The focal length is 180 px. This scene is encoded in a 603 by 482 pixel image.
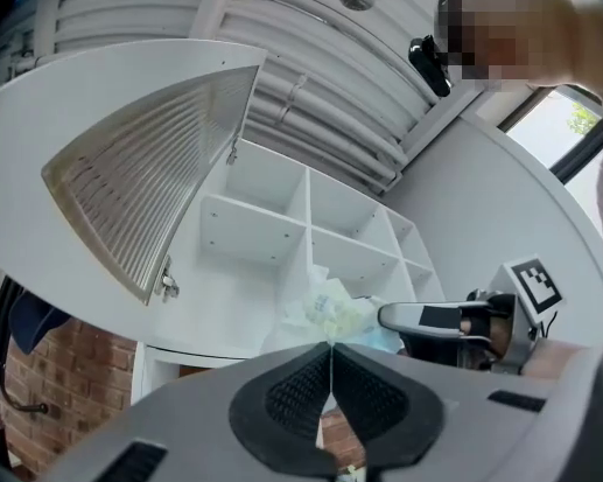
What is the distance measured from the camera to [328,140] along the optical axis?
1.160m

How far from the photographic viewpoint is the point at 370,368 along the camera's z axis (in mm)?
65

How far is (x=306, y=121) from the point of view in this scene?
42.75 inches

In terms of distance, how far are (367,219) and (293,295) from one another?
615 millimetres

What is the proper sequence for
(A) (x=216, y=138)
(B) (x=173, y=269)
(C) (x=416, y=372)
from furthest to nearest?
(A) (x=216, y=138) > (B) (x=173, y=269) > (C) (x=416, y=372)

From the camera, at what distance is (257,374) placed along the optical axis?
64 mm

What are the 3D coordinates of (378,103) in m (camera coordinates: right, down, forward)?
(0.619, -1.219, 1.239)

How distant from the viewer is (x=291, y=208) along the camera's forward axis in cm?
71.5

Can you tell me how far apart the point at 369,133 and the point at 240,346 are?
1.395 meters

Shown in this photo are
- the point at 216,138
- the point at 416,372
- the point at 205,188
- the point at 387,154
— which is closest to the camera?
the point at 416,372

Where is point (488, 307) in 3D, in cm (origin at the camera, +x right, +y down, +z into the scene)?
(16.1, 5.6, 9.6)

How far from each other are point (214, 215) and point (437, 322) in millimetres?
498

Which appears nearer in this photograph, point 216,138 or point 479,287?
point 216,138

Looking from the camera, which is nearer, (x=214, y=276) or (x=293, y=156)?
(x=214, y=276)

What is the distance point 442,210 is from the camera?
1.037 metres

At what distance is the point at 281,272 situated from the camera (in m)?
0.587

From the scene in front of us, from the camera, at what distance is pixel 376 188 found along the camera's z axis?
1.620 metres

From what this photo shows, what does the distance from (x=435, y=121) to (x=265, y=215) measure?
5.576 ft

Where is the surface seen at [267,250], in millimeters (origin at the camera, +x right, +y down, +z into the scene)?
(-109, 29, 569)

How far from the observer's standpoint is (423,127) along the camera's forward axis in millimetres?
1223

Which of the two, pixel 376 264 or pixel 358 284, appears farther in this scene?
pixel 358 284

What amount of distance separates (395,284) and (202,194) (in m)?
0.686

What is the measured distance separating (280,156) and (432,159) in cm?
138.2
